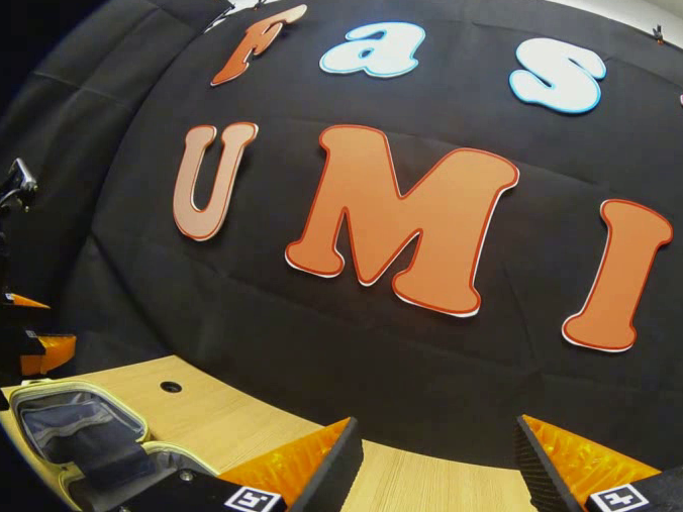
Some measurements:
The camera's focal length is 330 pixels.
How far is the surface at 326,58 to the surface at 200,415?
About 32.6 in.
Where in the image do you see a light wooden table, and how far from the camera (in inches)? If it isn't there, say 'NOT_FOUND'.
431,511, 14.4 in
